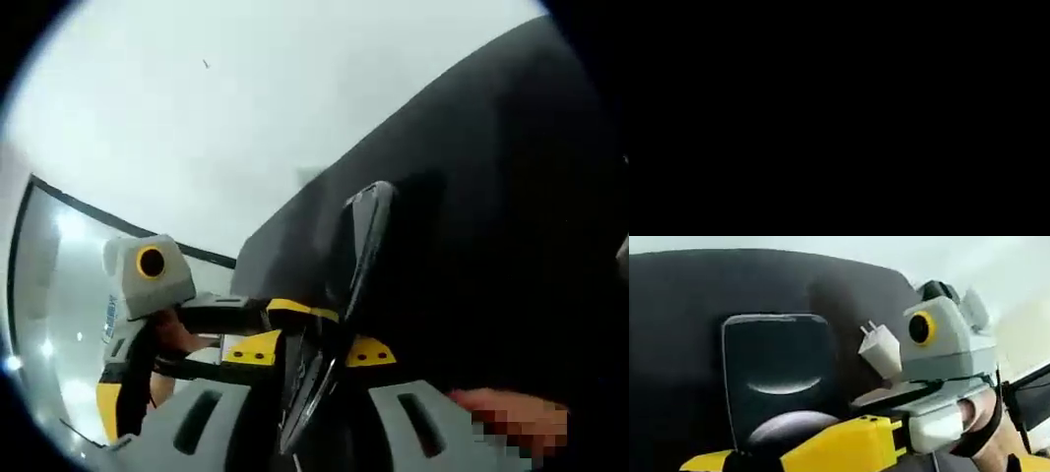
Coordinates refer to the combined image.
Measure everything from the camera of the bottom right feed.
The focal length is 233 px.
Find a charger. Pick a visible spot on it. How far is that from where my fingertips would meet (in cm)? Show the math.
Where the fingertips would meet: at (864, 442), depth ≈ 12.4 cm
Charger: at (878, 347), depth ≈ 24.6 cm
Ahead = object depth - fingertip depth = 24.6 - 12.4 = 12.2 cm
Right of the fingertips ≈ 1.4 cm
Down from the fingertips ≈ -5.6 cm
Distance = √(ahead² + right² + down²) = √(12.2² + 1.4² + (-5.6)²) = 13.5 cm
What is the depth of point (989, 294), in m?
1.943
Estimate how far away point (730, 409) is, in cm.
11.3
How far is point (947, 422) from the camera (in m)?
0.115
